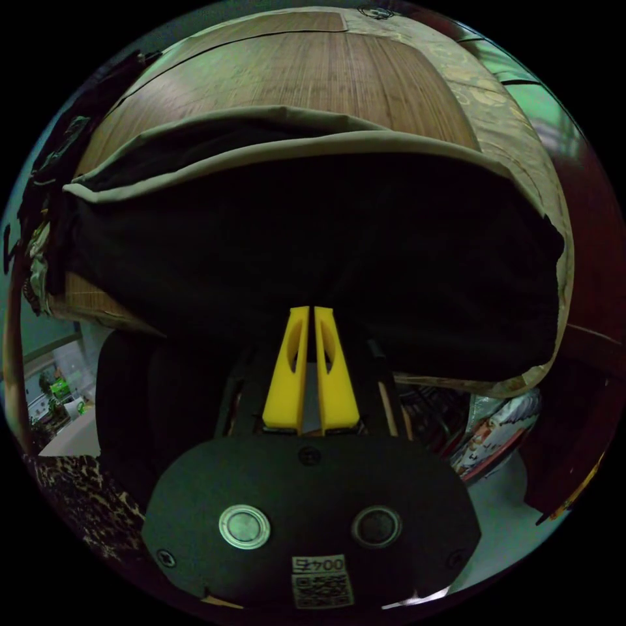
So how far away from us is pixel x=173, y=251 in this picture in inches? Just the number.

7.0

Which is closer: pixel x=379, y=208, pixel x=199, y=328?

pixel x=379, y=208

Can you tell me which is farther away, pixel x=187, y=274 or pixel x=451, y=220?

pixel x=187, y=274

